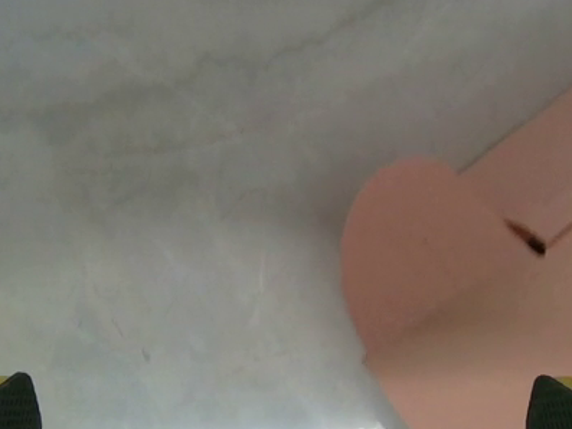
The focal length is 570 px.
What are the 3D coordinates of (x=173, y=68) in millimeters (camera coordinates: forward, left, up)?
(126, 25, 33)

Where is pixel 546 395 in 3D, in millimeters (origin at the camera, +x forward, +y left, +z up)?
(89, -41, -28)

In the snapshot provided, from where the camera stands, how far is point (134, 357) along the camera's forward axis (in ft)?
0.44

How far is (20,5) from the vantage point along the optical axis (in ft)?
0.38

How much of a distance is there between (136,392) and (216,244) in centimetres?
4.0

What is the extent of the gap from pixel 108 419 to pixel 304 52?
9.8 centimetres

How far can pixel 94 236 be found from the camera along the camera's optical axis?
12.7 centimetres

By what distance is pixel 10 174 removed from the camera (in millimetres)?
120

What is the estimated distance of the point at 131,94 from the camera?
0.407ft

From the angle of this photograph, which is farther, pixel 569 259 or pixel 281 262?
pixel 281 262

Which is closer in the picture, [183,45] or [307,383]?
[183,45]

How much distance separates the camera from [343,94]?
0.451ft

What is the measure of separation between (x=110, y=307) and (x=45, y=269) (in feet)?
0.05

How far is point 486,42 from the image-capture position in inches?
5.76

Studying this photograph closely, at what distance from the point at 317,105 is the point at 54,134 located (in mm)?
61

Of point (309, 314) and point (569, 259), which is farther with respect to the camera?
point (309, 314)

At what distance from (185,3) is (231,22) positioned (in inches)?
0.43

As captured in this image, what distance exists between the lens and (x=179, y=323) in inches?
5.31

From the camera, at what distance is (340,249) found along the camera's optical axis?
14.3cm

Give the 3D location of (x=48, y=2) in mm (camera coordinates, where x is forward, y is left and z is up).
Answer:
(117, 50, 45)

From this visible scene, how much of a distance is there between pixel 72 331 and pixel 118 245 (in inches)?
0.87
